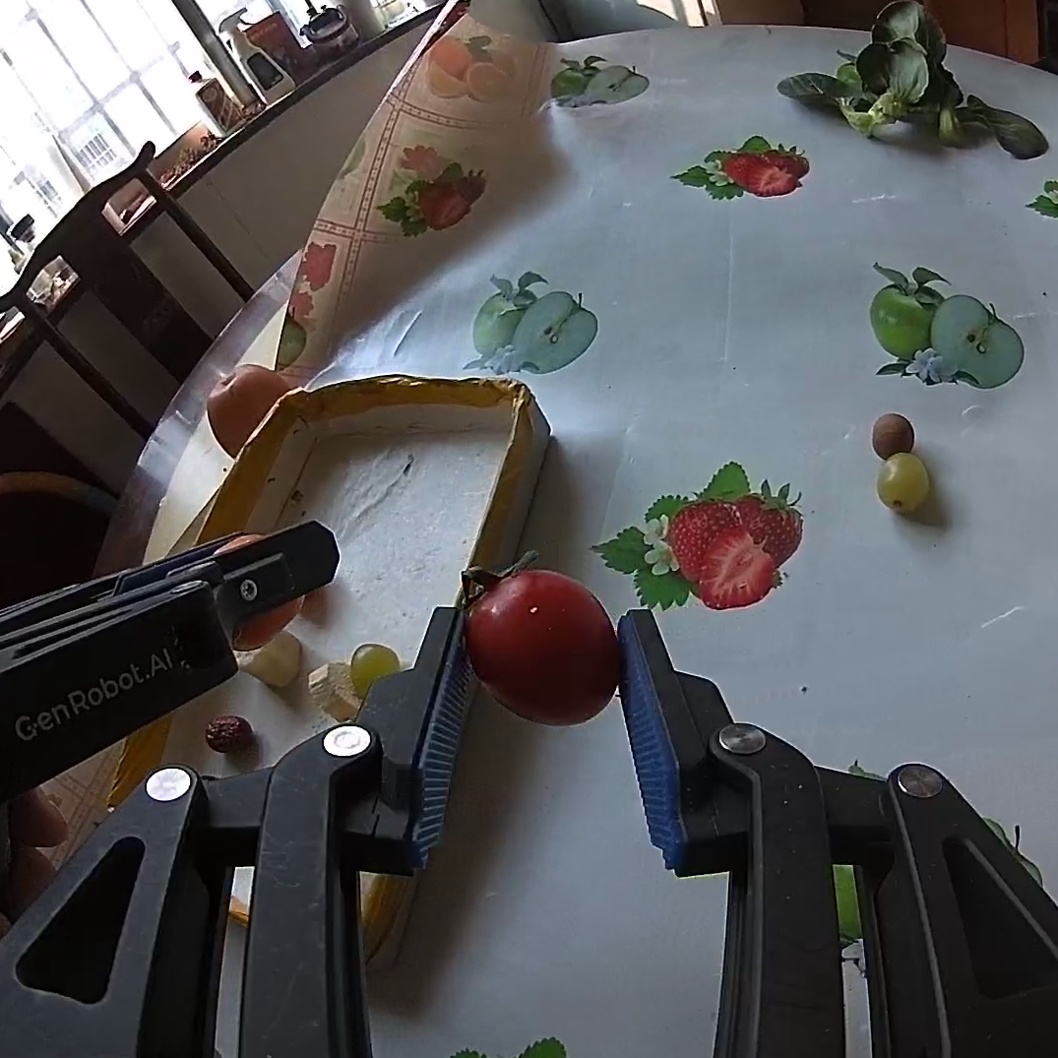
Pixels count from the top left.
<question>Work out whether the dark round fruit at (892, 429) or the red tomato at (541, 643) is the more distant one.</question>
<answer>The dark round fruit.</answer>
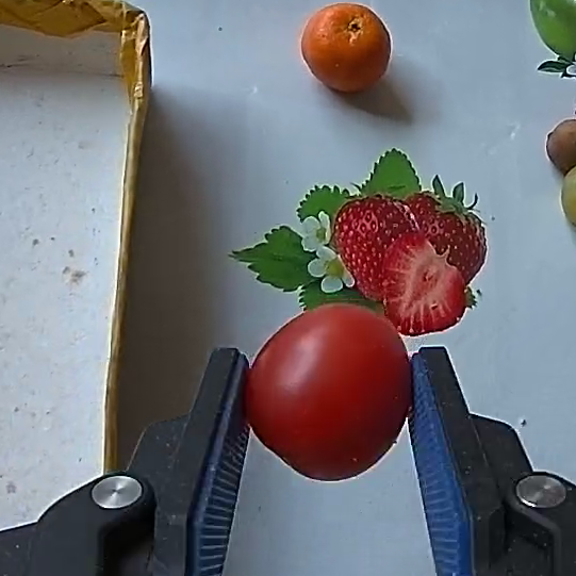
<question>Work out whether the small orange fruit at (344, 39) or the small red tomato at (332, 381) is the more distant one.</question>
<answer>The small orange fruit.</answer>
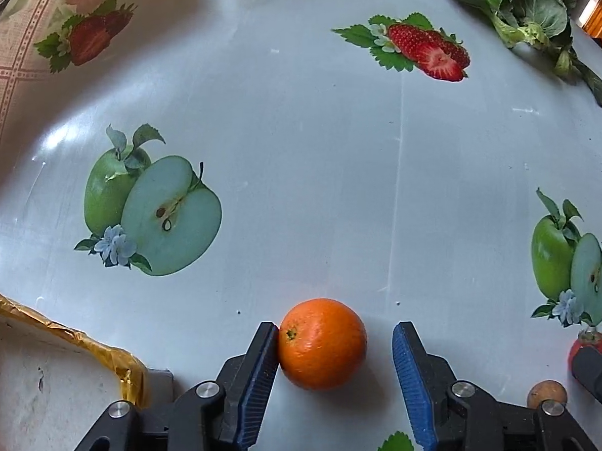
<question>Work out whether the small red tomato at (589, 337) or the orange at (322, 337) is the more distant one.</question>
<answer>The small red tomato.</answer>
